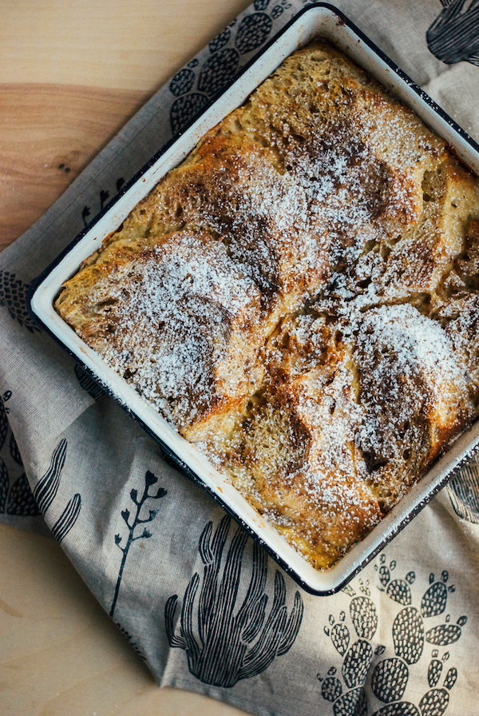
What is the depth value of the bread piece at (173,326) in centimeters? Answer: 42.1 cm
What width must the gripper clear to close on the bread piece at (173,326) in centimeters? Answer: 11.5 cm
